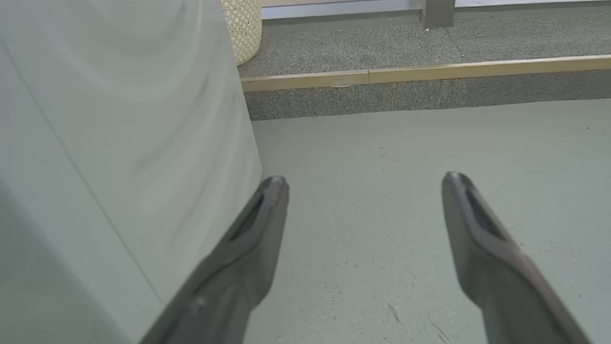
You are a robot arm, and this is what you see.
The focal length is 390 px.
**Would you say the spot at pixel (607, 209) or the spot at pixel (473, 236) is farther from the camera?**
Of the spot at pixel (607, 209) and the spot at pixel (473, 236), the one with the larger depth is the spot at pixel (607, 209).

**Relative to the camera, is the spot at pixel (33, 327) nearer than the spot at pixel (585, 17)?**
Yes

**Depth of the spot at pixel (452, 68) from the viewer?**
Seen from the camera, the spot at pixel (452, 68) lies at a depth of 942 mm.

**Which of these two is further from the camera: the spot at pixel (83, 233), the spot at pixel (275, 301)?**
Out of the spot at pixel (83, 233) and the spot at pixel (275, 301), the one further from the camera is the spot at pixel (275, 301).

